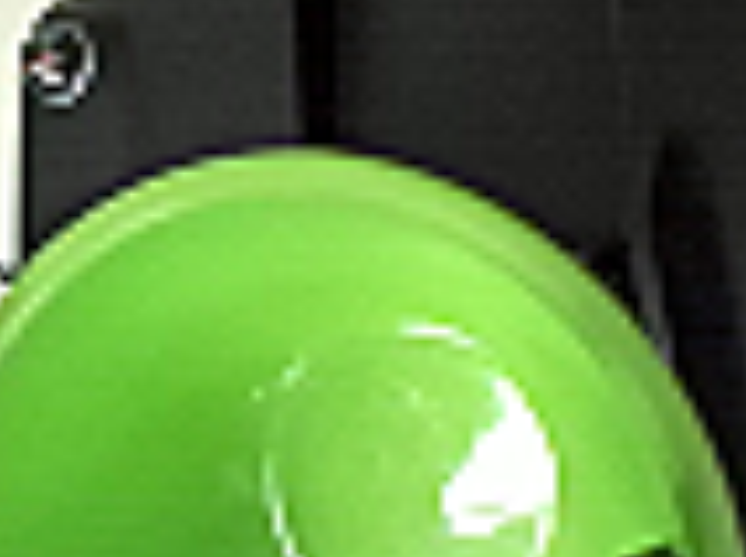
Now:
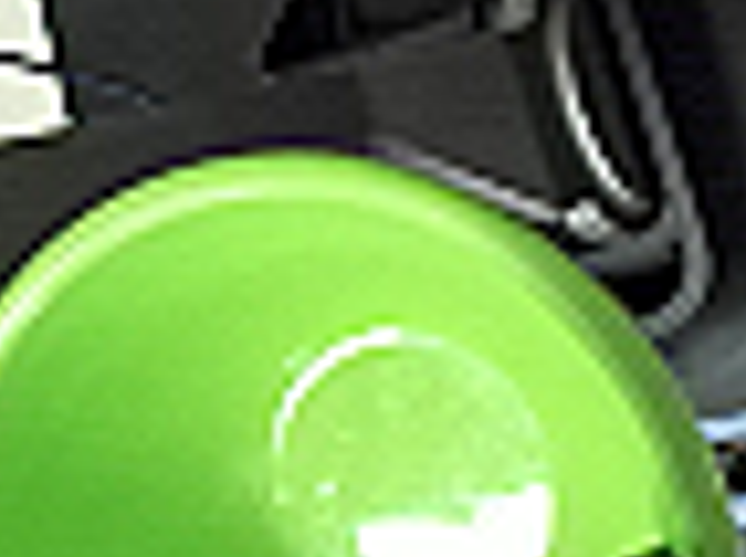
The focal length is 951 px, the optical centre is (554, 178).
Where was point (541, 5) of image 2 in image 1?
hidden
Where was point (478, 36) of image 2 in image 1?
hidden
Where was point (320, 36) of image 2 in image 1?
hidden
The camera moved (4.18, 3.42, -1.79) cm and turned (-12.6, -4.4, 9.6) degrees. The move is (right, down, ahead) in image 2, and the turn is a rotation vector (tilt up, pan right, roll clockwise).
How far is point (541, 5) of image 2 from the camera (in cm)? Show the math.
Same point in image 1: hidden, so can't triangulate
Depth by eye ≈ 37.3 cm
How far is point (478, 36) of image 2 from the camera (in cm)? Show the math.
Same point in image 1: hidden, so can't triangulate
Depth by eye ≈ 36.6 cm
